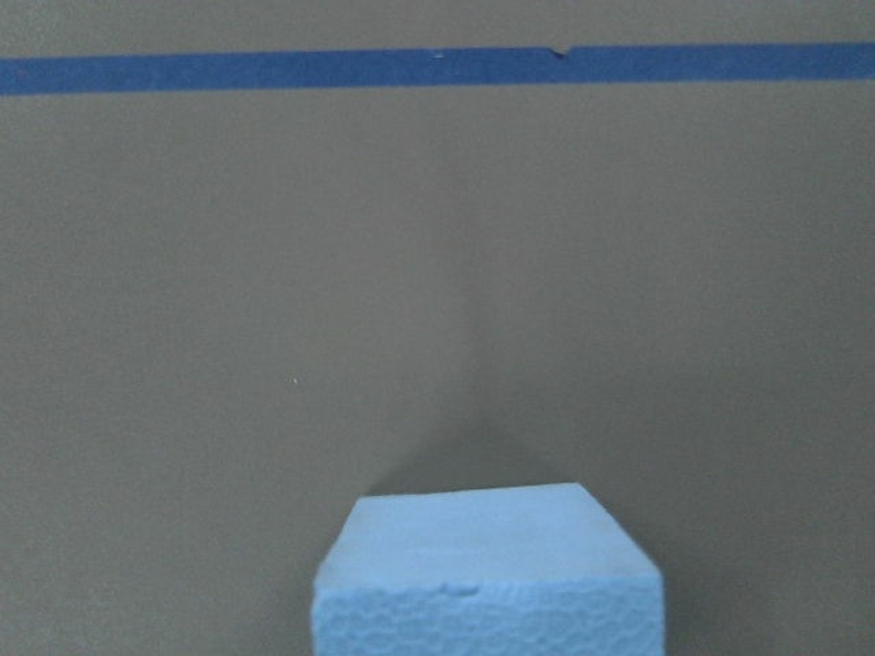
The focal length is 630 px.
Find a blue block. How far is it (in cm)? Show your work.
Location: (506, 570)
Edges: (319, 569), (656, 569)
Size in the image = 656 - 319 = 337 px
Real size ≈ 6.3 cm
Distance from the camera = focal length × real size / size in the image = 630 × 6.3 / 337 = 11.8 cm
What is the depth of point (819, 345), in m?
0.174
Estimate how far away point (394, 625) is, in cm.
11.3
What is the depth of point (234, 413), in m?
0.174
